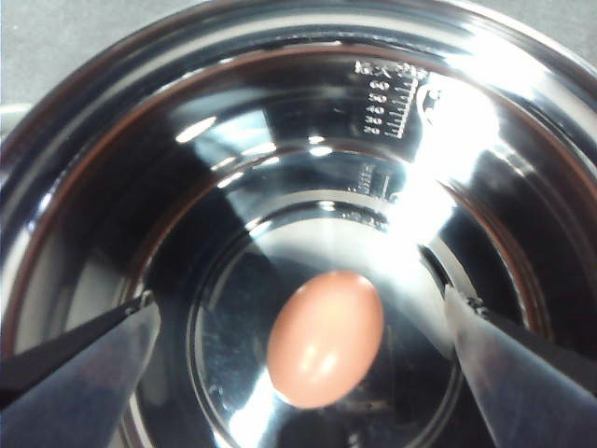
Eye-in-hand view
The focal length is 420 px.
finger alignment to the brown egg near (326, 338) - 1 cm right; 3 cm down
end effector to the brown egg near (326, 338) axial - 2 cm
